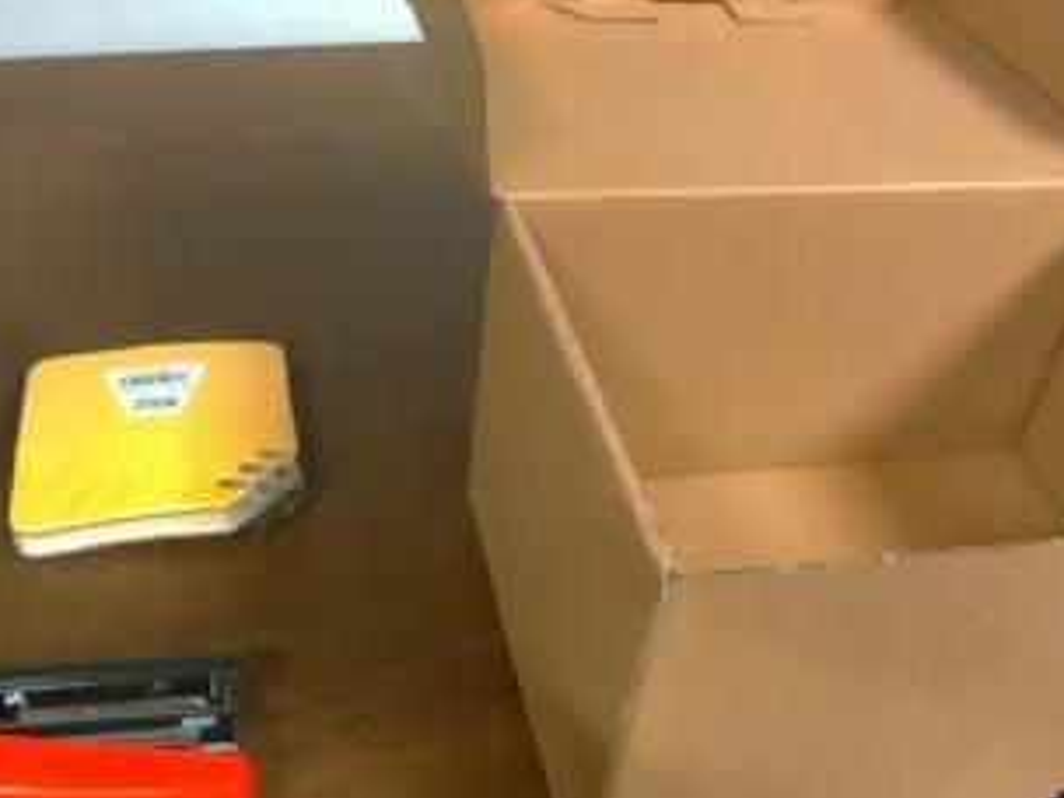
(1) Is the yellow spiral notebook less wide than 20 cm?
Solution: Yes.
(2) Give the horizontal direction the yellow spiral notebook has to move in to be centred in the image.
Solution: Right.
